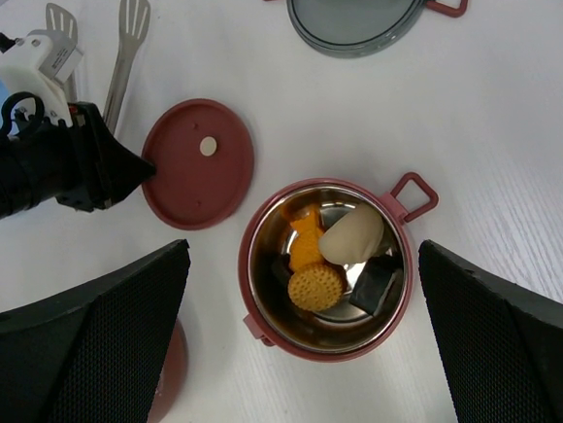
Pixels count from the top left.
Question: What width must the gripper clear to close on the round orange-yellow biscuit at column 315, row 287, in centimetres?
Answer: Approx. 4.9 centimetres

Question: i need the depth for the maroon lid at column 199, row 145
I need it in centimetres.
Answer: Approx. 42.5 centimetres

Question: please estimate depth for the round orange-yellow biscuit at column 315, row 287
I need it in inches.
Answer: Approx. 13.2 inches

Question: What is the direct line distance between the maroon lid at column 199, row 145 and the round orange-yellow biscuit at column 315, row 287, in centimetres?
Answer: Approx. 20.8 centimetres

